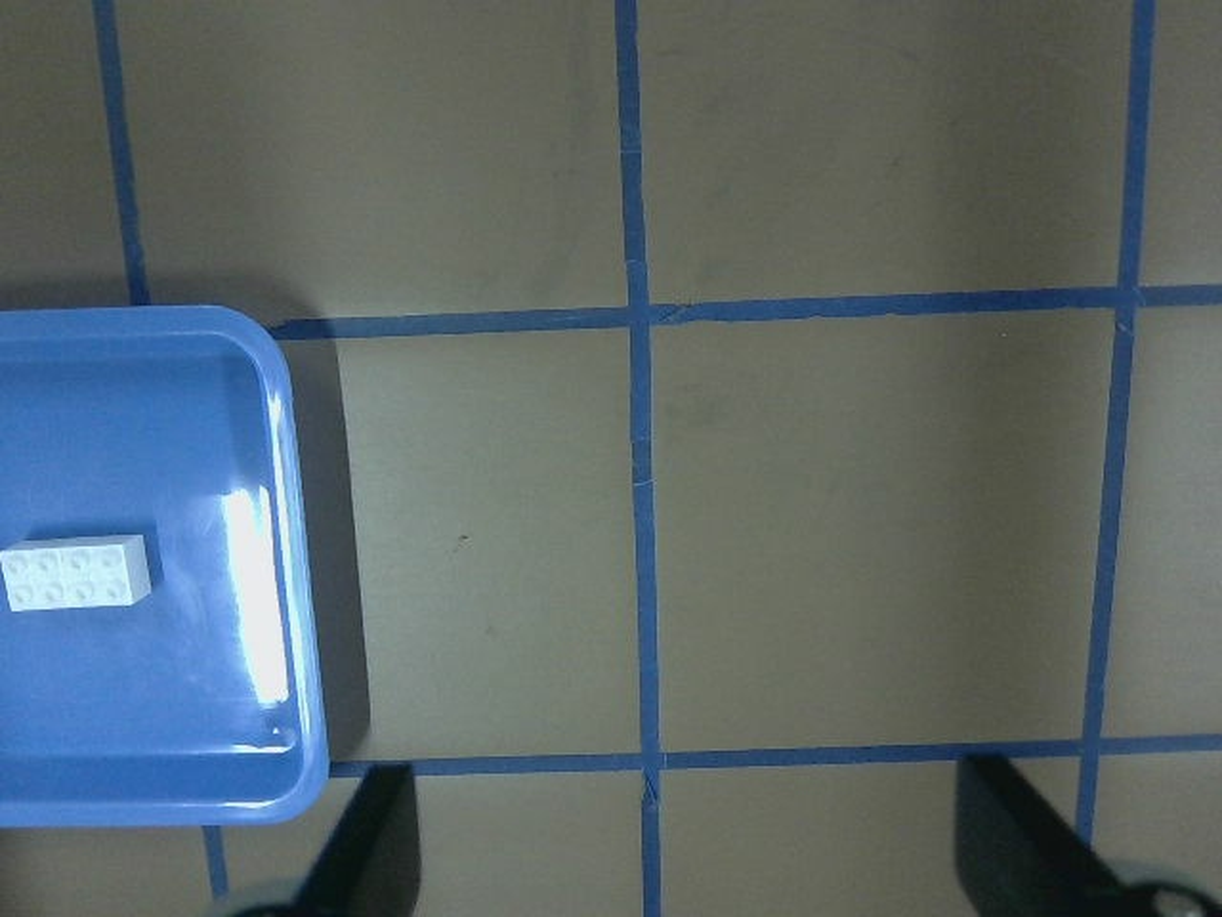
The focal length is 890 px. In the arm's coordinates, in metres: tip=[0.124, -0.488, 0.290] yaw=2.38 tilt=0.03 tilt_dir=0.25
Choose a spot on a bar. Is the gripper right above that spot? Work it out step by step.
Bar: pixel (71, 574)
Going straight down, the gripper lands at: (647, 494)
Offset right in the image ≈ -0.289 m
Offset up in the image ≈ -0.030 m
Image right, in the arm's axes = (cos(yaw), sin(yaw)) = (cos(2.38), sin(2.38)) = (-0.724, 0.690)
Image up, in the arm's axes = (-sin(yaw), cos(yaw)) = (-0.690, -0.724)
Move = offset right × image right + offset up × image up = -0.289 × (-0.724, 0.690) + (-0.030) × (-0.690, -0.724) = (0.230, -0.178) m
Target = tip + move = (0.124, -0.488) + (0.230, -0.178) = (0.354, -0.666) m
Distance to move = √(0.230² + (-0.178)²) = 0.291 m
Lined up (within 0.02 m)? 0.291 ≥ 0.02, so no
